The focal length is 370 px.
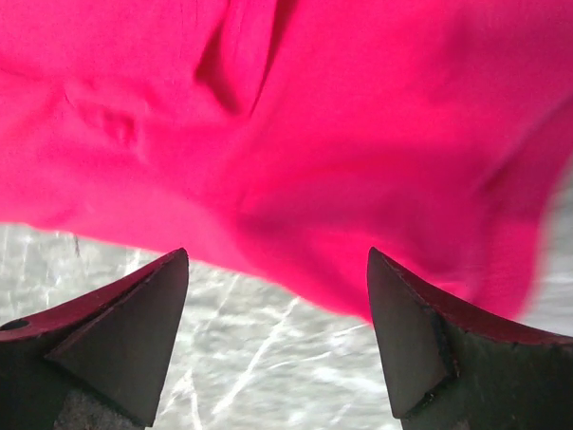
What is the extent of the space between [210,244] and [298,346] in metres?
0.10

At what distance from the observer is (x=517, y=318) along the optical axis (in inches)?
8.37

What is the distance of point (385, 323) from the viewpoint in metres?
0.12

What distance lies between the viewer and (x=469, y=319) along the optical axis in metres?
0.08

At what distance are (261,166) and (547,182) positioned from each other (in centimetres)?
14.0

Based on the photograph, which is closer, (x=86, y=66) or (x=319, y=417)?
(x=86, y=66)

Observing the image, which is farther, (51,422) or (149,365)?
(149,365)

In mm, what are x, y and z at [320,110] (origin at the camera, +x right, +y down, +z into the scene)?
(16, -49, 176)

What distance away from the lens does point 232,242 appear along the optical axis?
0.21 metres

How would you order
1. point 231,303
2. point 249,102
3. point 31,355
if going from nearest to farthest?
1. point 31,355
2. point 249,102
3. point 231,303

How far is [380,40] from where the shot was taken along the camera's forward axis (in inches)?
6.15

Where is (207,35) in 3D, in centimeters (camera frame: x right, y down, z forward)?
(-3.5, -8.0, 16.4)

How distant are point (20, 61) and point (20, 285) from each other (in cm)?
16.6

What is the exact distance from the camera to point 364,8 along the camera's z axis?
151 mm

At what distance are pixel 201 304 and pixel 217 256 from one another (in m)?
0.05

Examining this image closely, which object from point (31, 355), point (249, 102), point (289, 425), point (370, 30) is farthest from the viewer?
point (289, 425)

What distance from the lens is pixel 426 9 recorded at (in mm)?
148

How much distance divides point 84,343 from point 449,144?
163 mm

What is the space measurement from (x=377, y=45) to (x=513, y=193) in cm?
9.8

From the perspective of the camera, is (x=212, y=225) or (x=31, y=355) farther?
(x=212, y=225)

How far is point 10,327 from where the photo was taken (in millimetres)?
75

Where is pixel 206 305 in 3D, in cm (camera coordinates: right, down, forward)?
(-5.4, 6.0, 25.0)

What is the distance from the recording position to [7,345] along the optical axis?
5.6cm
